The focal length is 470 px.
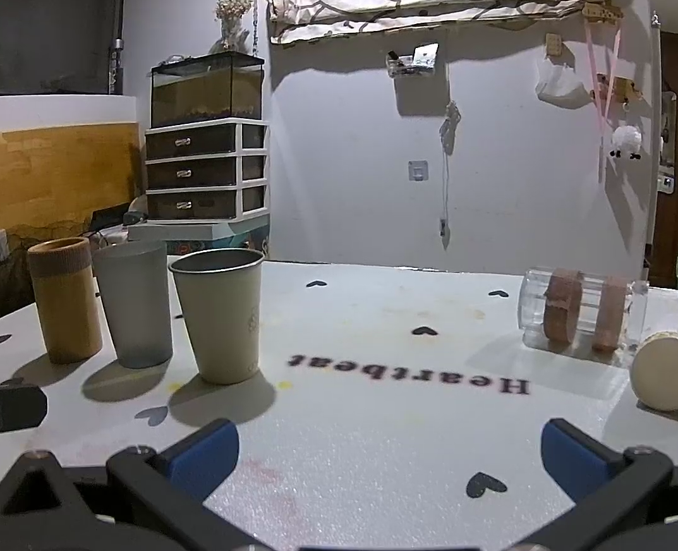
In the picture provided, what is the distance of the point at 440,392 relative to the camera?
0.365 meters

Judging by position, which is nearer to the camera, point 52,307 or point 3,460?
point 3,460

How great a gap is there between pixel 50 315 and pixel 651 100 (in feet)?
4.476

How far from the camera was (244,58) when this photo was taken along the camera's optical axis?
1.247m

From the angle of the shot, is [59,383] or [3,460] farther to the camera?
[59,383]

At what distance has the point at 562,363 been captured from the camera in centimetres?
40.0

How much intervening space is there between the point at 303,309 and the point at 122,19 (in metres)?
1.594

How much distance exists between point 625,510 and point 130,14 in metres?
1.941

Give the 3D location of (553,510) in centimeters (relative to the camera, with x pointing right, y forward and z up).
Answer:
(11.9, 22.2, -13.3)

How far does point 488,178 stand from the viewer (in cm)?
122.2

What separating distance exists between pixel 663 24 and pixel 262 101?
2849 millimetres

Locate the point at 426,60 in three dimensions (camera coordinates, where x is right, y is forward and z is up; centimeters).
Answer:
(22.2, 116.2, 58.3)

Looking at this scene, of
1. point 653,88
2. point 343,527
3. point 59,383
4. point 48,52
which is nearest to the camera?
point 343,527

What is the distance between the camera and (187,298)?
370 millimetres

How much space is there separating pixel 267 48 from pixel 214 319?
4.009 feet

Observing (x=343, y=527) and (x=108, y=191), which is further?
(x=108, y=191)

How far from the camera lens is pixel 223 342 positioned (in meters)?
0.379

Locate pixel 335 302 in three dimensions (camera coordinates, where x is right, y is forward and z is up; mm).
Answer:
(-5, 595, -34)

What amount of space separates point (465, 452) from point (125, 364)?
0.328 metres

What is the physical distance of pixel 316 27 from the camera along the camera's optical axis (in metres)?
1.229

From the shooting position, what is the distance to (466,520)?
22.4 centimetres

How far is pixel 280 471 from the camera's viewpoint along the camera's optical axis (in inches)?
10.94

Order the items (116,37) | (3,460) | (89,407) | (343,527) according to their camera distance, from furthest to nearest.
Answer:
(116,37)
(89,407)
(3,460)
(343,527)
